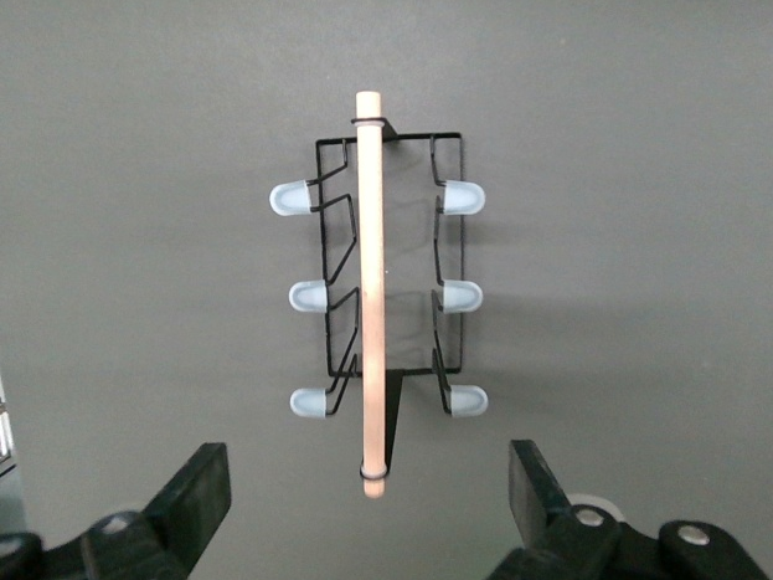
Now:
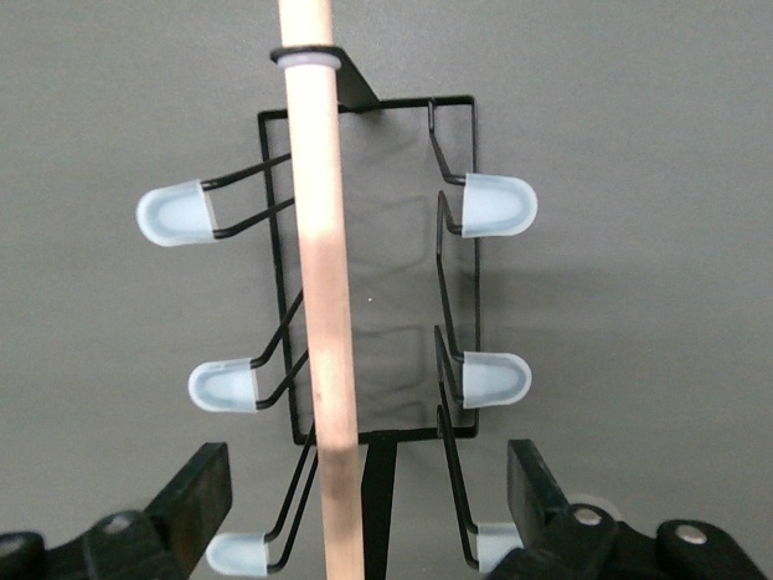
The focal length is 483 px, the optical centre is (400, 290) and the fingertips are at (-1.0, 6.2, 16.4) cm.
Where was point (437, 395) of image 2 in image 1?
[432, 341]
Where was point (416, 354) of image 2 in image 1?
[418, 312]
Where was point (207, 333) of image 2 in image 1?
[271, 292]
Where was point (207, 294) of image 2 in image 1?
[273, 265]
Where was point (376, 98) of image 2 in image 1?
[396, 134]
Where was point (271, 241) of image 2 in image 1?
[320, 228]
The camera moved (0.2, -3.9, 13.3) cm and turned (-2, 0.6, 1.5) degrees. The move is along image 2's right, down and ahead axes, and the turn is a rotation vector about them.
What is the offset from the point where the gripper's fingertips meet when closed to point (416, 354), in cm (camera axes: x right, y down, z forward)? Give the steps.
Same point in image 1: (418, 312)
Lens distortion: small
Without the rotation = (418, 312) rotated by (2, -0.6, -1.5) degrees = (413, 295)
Disparity in y = 295 - 354 = -59 px
Pixels from centre = 295 - 290 = 5 px
Depth = (focal length * move down - pixels from centre * move ahead) / disparity = (483 * (-3.9) - 5 * 13.3) / (-59) = (-1883.7 - 66.5) / (-59) = -1950.2 / (-59) = 33.1 cm
Right of the camera = (x - centre x) * depth / focal length = (416 - 400) * 33.1 / 483 = 1.1 cm
Down from the camera = (y - centre y) * depth / focal length = (354 - 290) * 33.1 / 483 = 4.4 cm
Offset = (right, down, depth) - fingertips = (1.1, 4.4, 33.1) - (-1.0, 6.2, 16.4) = (2.1, -1.8, 16.7) cm
Would the fingertips close on that exact spot? no
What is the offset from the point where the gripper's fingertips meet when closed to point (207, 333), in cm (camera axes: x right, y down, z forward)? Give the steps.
Same point in image 1: (271, 292)
Lens distortion: small
Without the rotation = (271, 292) rotated by (2, -0.6, -1.5) degrees = (265, 279)
Disparity in x = 265 - 207 = 58 px
Pixels from centre = 265 - 400 = -135 px
Depth = (focal length * move right - pixels from centre * move ahead) / disparity = (483 * 0.2 - (-135) * 13.3) / 58 = (96.6 - (-1795.5)) / 58 = 1892.1 / 58 = 32.6 cm
Right of the camera = (x - centre x) * depth / focal length = (207 - 400) * 32.6 / 483 = -13.0 cm
Down from the camera = (y - centre y) * depth / focal length = (333 - 290) * 32.6 / 483 = 2.9 cm
Offset = (right, down, depth) - fingertips = (-13.0, 2.9, 32.6) - (-1.0, 6.2, 16.4) = (-12.0, -3.3, 16.2) cm
Would the fingertips close on that exact spot? no
